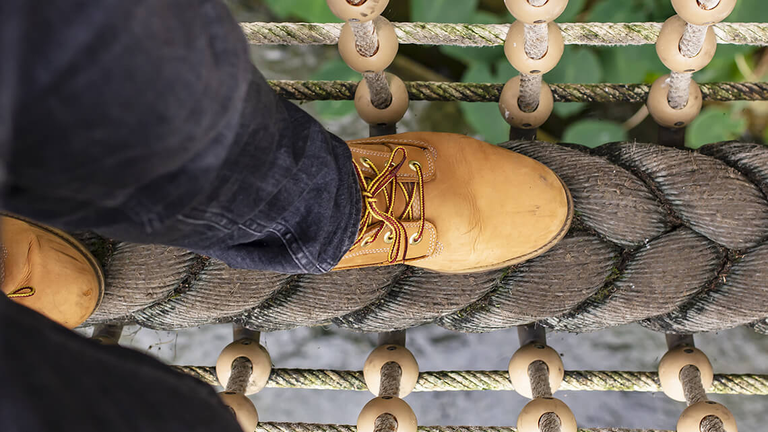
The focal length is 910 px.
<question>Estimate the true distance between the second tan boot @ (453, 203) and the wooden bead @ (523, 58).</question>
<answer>~5.7 inches</answer>
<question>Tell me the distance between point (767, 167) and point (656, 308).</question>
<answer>~6.5 inches</answer>
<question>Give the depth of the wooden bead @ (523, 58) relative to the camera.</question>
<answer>~32.0 inches</answer>
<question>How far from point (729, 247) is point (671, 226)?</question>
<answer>~2.2 inches</answer>
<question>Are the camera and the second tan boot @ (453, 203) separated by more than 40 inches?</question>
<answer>No</answer>
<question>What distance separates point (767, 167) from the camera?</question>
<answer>~33.2 inches</answer>
